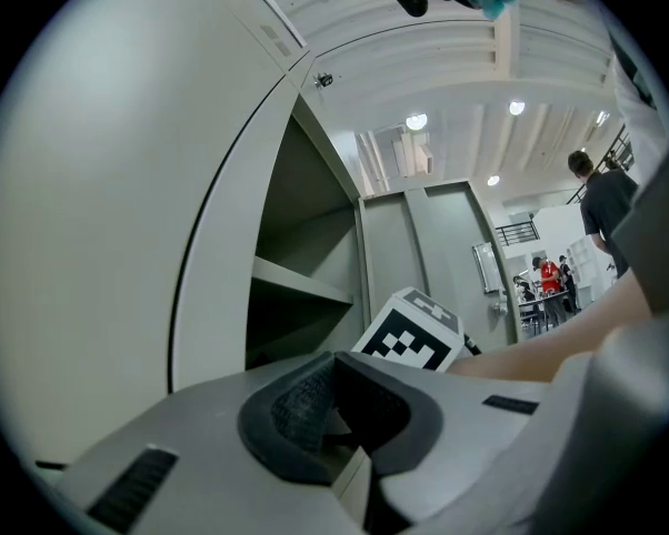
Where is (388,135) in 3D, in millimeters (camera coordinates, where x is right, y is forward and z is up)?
(1309, 3373, 3236)

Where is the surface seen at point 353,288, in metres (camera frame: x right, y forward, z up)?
(0.042, 0.356, -0.044)

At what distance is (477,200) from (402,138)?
4.581 meters

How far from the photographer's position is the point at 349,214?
414mm

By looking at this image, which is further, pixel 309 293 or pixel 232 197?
pixel 309 293

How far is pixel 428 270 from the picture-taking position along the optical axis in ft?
0.869

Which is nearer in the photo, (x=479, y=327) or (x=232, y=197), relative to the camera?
(x=232, y=197)

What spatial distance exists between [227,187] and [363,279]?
27.2 cm

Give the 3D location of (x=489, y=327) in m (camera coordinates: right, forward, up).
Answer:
(0.254, 0.207, -0.100)

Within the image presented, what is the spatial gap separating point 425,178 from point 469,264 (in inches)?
222.43

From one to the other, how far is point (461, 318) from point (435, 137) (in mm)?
5080

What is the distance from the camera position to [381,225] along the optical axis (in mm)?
332

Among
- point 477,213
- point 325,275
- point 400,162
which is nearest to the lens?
point 477,213

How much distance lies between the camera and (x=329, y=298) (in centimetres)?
26.1

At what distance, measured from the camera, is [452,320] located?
4.73 inches

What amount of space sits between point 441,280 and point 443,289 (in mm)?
16

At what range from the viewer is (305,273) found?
43.2 centimetres

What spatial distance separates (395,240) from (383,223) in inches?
1.79

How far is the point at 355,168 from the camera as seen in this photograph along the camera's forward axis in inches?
14.52

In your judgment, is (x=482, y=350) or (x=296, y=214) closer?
(x=482, y=350)

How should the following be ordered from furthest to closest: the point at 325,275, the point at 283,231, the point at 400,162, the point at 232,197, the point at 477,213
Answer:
the point at 400,162 → the point at 283,231 → the point at 325,275 → the point at 477,213 → the point at 232,197

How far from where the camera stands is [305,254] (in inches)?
17.72

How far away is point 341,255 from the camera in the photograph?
0.394m
